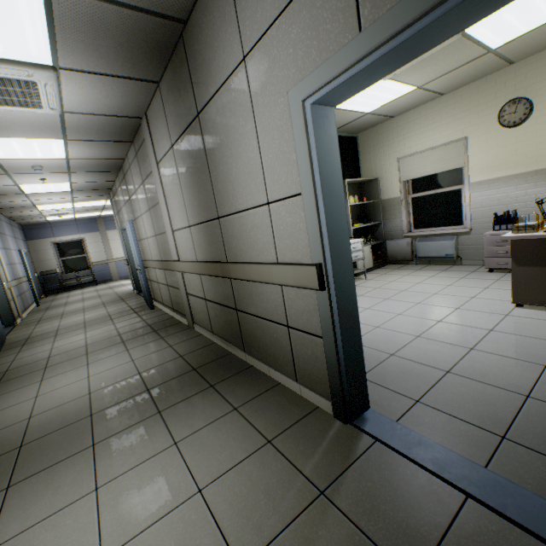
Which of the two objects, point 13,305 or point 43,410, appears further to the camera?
point 13,305

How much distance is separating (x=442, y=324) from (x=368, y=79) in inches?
110

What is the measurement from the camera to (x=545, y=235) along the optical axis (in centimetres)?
287

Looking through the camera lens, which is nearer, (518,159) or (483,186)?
(518,159)

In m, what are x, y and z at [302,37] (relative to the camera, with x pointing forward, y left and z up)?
(1.49, -0.16, 1.28)

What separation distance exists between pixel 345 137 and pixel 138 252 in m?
5.51

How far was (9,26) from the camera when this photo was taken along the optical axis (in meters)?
2.13

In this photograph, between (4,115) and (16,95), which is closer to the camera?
(16,95)

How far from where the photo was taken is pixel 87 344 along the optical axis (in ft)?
15.2

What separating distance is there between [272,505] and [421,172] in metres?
6.30

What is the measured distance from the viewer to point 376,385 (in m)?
2.27

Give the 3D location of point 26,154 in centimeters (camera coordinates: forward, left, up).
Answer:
(462, 418, 200)

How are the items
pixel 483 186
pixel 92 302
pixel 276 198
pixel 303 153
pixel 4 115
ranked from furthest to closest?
pixel 92 302, pixel 483 186, pixel 4 115, pixel 276 198, pixel 303 153

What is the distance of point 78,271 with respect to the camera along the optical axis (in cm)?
1354

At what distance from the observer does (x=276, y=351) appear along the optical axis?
2504 millimetres

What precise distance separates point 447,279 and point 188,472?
4.89 m

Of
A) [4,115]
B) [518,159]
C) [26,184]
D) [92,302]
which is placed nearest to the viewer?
[4,115]

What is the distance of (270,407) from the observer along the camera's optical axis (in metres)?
2.22

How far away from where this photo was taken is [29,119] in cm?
354

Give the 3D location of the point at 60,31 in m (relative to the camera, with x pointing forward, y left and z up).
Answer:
(2.27, 1.77, 2.00)

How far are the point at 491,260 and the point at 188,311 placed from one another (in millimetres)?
5222

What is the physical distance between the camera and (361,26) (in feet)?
4.00

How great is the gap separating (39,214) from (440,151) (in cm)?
1303
